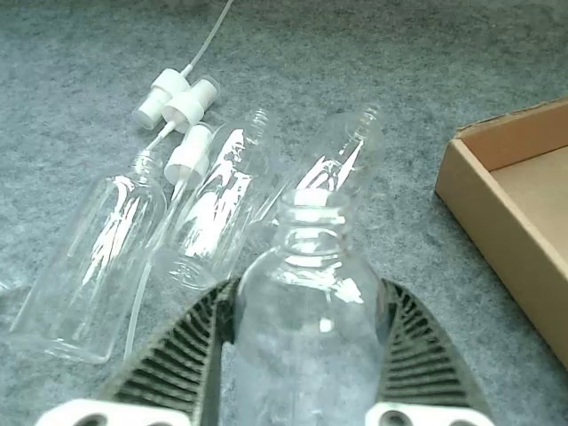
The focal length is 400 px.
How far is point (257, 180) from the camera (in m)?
0.24
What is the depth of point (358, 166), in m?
0.25
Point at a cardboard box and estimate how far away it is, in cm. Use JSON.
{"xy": [516, 181], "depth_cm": 23.3}
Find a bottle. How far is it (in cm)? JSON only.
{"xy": [72, 314], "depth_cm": 20.2}
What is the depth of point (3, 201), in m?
0.25
